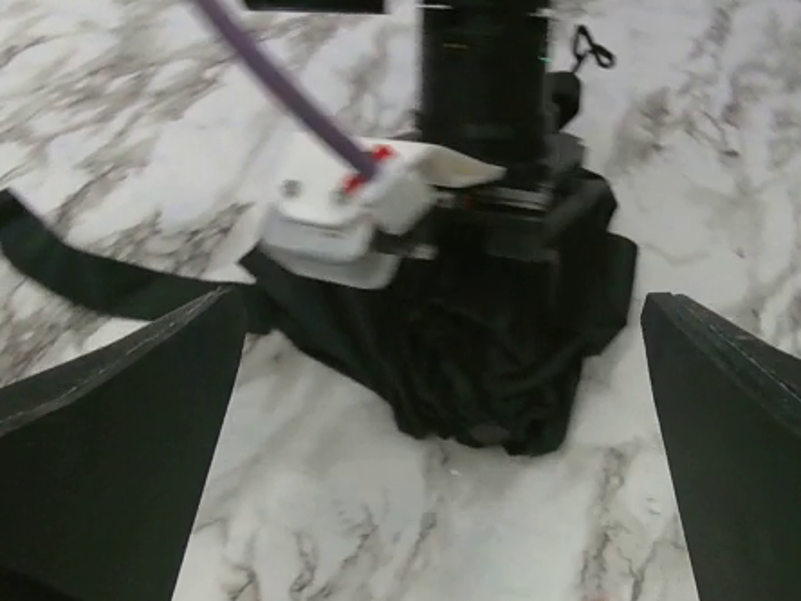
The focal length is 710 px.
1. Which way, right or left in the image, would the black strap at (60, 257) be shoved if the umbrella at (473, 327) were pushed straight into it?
left
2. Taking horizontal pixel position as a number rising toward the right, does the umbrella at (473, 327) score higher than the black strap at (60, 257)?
yes
